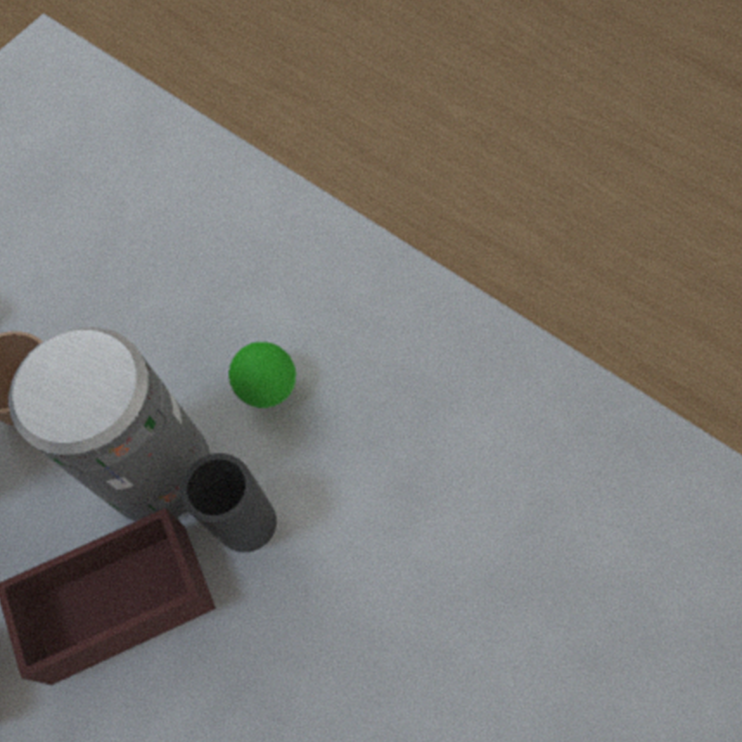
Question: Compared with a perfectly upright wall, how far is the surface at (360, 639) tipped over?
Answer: 90 degrees

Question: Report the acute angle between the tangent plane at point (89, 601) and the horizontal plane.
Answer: 0 degrees

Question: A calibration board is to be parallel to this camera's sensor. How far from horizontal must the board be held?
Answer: 27 degrees

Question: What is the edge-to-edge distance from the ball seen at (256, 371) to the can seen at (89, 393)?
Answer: 29 mm

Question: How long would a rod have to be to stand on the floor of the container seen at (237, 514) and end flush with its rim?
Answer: 57 mm

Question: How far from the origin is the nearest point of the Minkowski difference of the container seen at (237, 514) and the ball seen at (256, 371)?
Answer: 48 mm

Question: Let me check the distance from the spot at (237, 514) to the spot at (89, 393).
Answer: 93 mm

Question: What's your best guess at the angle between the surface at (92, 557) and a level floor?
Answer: 89 degrees

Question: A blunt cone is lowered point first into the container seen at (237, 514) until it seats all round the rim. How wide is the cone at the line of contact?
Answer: 30 mm

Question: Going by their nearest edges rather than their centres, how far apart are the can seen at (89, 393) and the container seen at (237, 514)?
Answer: 12 mm

